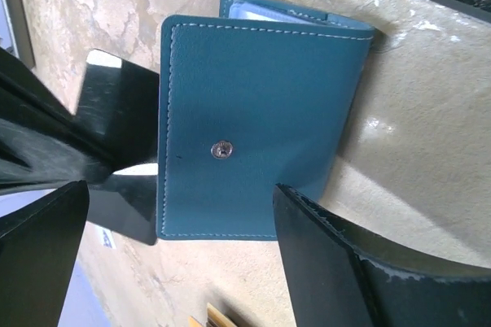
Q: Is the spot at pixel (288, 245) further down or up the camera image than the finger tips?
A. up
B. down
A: B.
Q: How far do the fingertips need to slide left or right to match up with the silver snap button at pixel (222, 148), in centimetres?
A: Right 1.8 centimetres
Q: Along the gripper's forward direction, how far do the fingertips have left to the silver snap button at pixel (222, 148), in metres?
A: 0.008 metres
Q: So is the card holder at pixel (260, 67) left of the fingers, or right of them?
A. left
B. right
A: B.
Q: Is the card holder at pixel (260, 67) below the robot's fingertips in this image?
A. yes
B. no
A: B.
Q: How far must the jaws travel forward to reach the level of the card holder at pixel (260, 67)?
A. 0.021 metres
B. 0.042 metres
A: A.
